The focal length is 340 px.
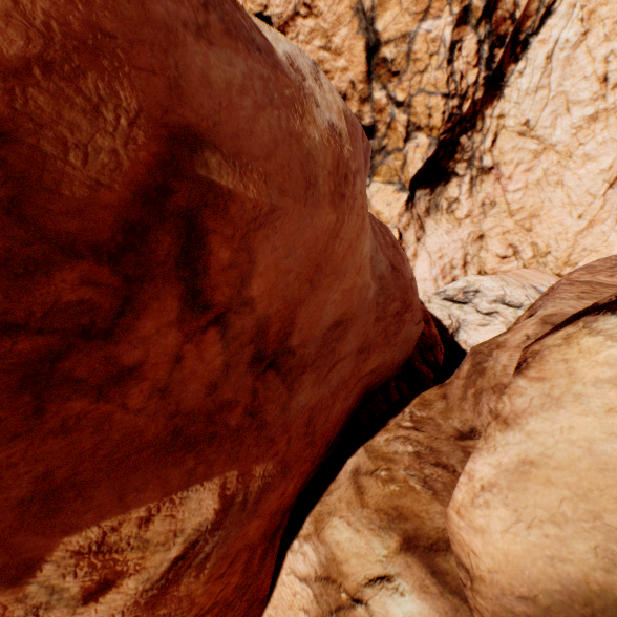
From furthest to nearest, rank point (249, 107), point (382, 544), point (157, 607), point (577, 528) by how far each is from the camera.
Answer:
point (382, 544) → point (157, 607) → point (577, 528) → point (249, 107)

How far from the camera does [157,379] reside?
3034mm

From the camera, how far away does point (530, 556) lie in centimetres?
303

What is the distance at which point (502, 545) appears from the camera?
3180 millimetres

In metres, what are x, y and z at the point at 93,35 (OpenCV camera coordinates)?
(-1.11, -1.41, 1.68)

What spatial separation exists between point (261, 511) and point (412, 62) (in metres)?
22.3

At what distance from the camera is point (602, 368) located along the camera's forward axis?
3630 millimetres

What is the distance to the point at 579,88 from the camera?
65.9ft

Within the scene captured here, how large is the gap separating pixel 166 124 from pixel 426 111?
21.8m

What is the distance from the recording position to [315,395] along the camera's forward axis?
5.43 meters

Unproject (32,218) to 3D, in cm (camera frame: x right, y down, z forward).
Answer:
(-148, -48, 177)

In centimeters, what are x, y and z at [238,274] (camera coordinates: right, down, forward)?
(-64, -32, 306)

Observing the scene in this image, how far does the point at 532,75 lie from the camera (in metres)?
19.8

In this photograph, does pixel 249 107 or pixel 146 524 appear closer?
pixel 249 107

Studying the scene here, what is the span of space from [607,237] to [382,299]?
2387 cm

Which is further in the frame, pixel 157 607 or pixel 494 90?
pixel 494 90

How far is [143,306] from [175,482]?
2.44 metres

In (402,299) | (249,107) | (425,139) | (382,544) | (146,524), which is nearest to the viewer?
(249,107)

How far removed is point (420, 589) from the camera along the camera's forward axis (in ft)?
15.6

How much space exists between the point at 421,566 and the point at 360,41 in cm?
2330

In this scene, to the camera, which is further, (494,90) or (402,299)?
(494,90)

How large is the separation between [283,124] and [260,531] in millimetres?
5814

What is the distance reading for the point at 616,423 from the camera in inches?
129
